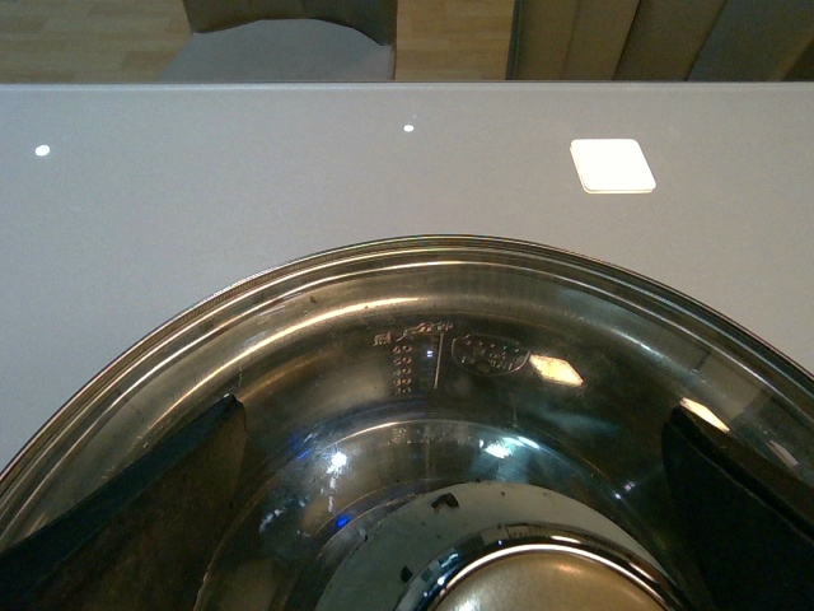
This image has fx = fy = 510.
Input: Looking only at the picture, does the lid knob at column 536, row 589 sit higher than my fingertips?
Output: No.
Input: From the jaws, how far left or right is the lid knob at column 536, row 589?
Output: Right 0.8 centimetres.
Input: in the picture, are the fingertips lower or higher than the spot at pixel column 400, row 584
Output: Higher.
